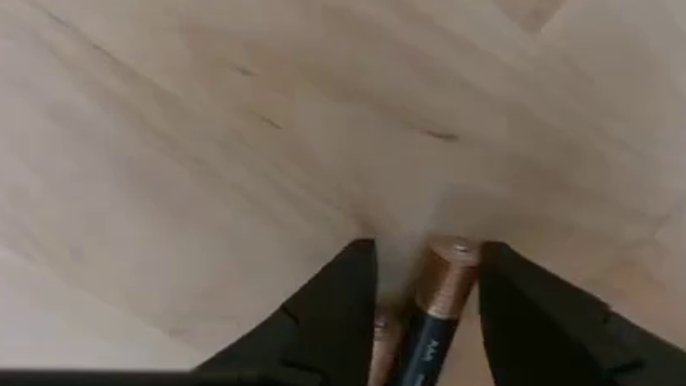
- What's the camera's distance to point [219, 174] in centimeters? Tell me briefly.
- The depth is 8.0cm.
- What's the camera's distance to point [62, 30] in centimeters? Tell me briefly.
- The depth is 7.0cm.
- What's the camera's distance to point [347, 262] in centimeters? Tell me briefly.
- The depth is 8.7cm.
